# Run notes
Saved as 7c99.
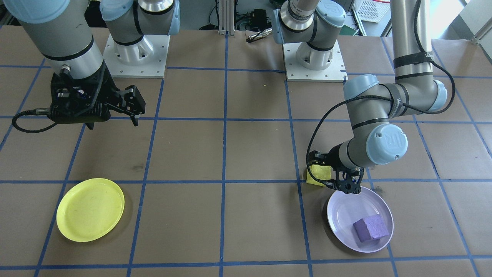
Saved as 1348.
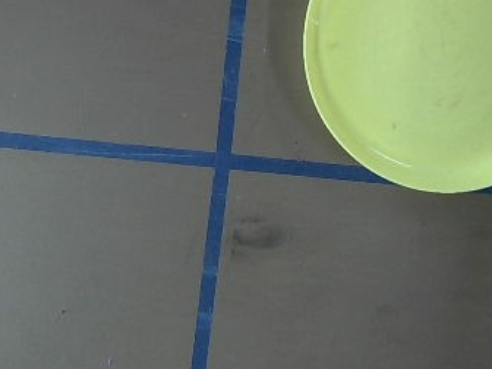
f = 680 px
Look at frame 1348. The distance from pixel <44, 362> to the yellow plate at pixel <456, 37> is 339 millimetres.
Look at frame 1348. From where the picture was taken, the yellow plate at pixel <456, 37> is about 432 millimetres away.
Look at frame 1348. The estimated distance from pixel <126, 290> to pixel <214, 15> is 187 millimetres.
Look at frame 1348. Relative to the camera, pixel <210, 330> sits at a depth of 454 millimetres.
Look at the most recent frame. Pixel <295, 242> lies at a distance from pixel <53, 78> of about 188 millimetres.
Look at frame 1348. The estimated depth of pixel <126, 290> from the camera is 444 millimetres.
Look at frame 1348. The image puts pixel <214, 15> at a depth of 417 millimetres.
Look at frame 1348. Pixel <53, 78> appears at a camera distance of 414 millimetres.
